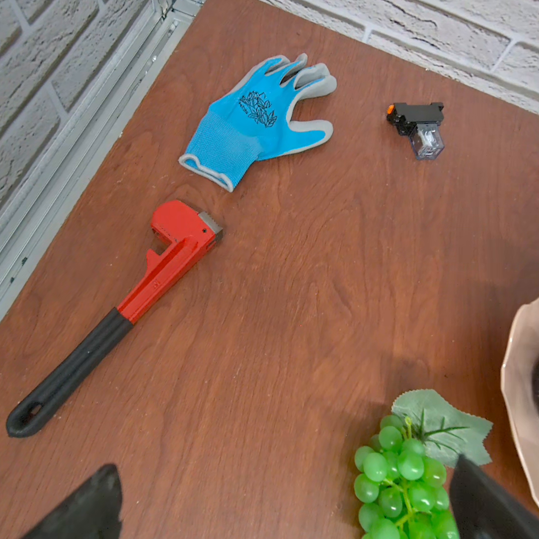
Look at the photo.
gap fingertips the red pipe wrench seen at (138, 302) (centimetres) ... 24
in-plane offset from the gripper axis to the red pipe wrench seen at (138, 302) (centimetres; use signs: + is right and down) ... (-13, 6)
